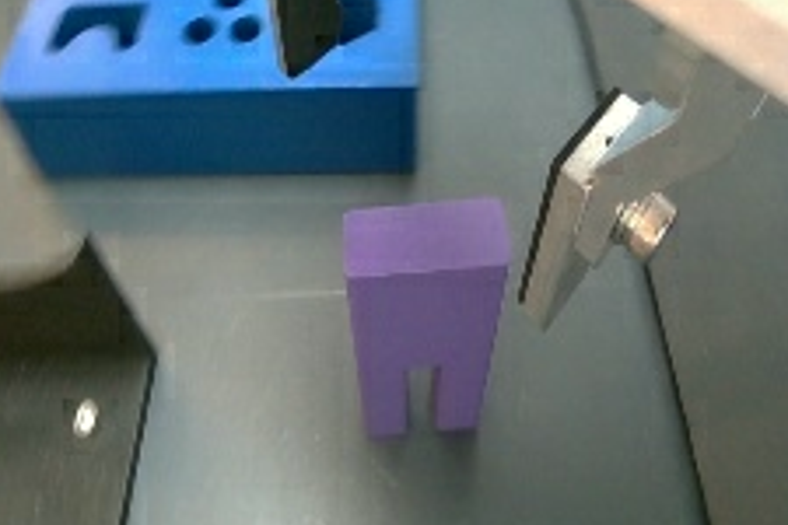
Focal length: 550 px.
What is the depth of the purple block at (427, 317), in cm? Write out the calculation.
Physical size ≈ 5.0 cm
Endpoints: (352, 324), (499, 312)
Size in pixels = √((499 − 352)² + (324 − 312)²) = 147 px
Depth = focal length × physical size / size in pixels = 550 × 5.0 / 147 = 18.7 cm
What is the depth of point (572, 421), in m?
0.25
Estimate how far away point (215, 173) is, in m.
0.32
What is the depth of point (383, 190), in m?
0.32
